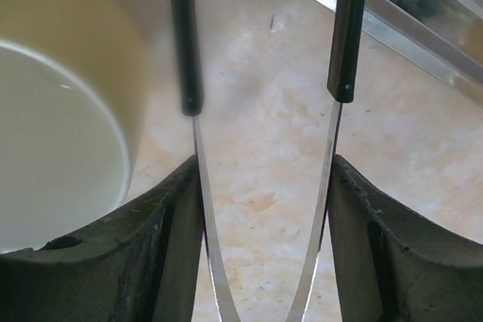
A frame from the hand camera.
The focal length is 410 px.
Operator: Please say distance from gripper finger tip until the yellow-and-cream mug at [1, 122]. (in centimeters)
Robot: about 11.3 cm
